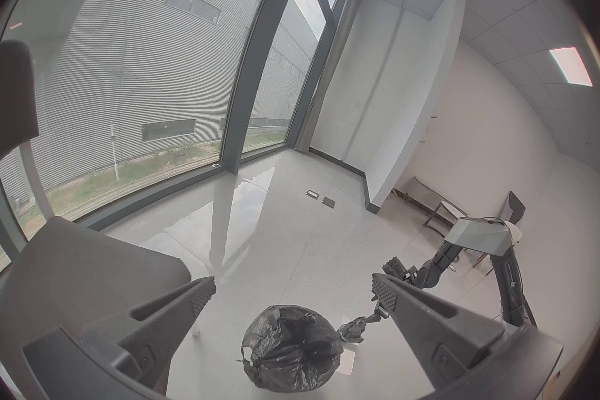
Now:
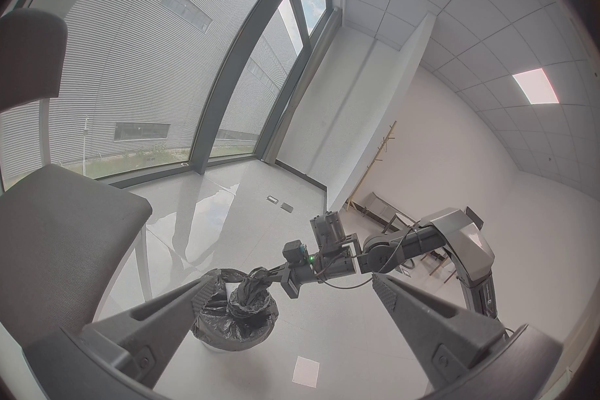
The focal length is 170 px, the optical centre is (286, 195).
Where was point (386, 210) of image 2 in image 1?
[429, 197]
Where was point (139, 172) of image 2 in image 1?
[167, 181]
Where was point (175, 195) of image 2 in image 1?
[209, 202]
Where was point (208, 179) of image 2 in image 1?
[242, 178]
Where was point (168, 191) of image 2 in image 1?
[202, 198]
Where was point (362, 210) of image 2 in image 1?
[404, 197]
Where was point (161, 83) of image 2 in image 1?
[177, 81]
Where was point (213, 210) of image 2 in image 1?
[252, 215]
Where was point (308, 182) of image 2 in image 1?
[345, 169]
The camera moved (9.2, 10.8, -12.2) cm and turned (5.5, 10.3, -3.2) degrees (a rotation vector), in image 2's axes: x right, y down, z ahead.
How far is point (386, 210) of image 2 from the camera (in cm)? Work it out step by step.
Match in image 1: (429, 197)
Lens distortion: too large to triangulate
Depth ≈ 271.4 cm
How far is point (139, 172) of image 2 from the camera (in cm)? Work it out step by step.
Match in image 1: (167, 181)
Lens distortion: too large to triangulate
Depth ≈ 93.3 cm
